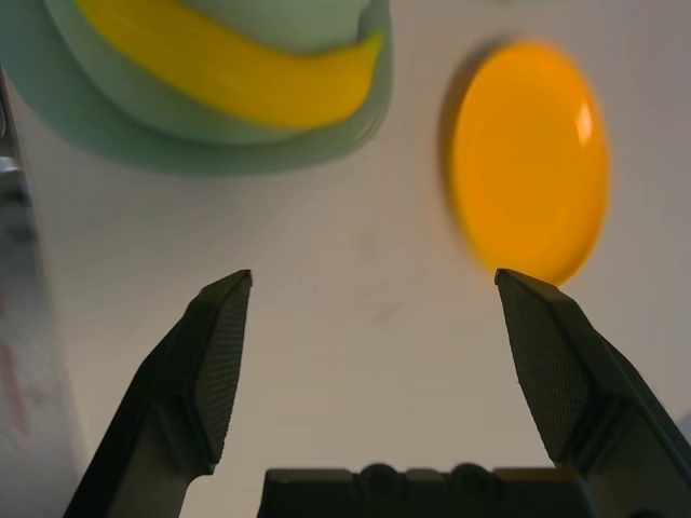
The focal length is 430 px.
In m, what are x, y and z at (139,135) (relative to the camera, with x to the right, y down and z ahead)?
(-0.104, -0.064, 0.219)

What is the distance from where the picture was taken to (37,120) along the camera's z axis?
20.1 centimetres

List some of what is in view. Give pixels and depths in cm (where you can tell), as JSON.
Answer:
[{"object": "yellow plate", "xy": [530, 162], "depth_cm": 34.3}, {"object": "banana", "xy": [216, 65]}]

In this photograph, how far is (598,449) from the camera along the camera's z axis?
0.080 meters

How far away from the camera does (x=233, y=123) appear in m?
0.239

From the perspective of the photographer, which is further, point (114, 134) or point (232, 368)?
point (114, 134)

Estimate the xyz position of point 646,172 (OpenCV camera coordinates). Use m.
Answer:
(0.305, -0.086, 0.419)

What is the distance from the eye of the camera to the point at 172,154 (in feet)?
0.748

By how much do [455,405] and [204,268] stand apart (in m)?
0.218

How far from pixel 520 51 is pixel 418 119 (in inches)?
4.06

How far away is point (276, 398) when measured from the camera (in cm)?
26.5

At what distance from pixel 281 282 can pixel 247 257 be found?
0.026m

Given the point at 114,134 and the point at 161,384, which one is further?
the point at 114,134

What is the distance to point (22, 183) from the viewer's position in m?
0.207

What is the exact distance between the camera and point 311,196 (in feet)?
0.873

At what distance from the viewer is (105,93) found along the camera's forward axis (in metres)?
0.208

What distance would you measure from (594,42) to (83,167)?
41.5cm

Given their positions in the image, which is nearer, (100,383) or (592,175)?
(100,383)
